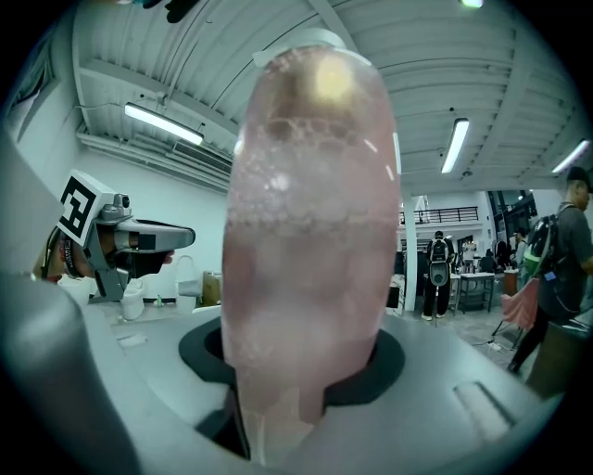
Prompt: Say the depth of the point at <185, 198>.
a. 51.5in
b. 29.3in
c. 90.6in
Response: c

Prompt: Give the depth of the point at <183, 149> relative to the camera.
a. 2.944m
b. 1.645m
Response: b

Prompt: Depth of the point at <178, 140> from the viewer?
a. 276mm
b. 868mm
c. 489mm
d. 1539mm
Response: d

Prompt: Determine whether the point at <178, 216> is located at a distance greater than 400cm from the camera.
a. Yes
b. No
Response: b

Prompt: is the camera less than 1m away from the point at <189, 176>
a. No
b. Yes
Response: a

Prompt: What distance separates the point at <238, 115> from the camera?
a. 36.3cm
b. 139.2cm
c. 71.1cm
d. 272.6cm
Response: b

